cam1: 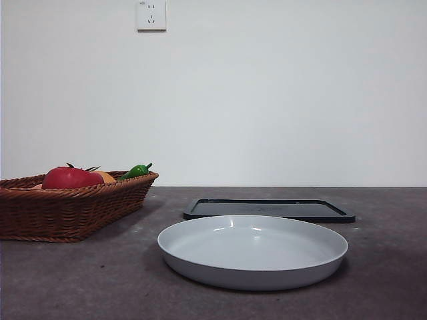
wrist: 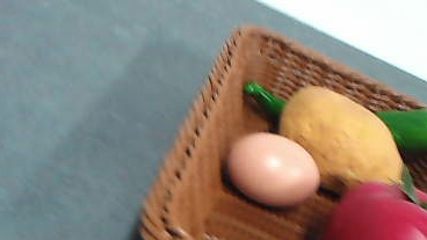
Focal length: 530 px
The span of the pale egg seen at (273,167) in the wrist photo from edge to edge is 4.3 centimeters.
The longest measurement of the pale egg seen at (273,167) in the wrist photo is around 6.1 centimeters.
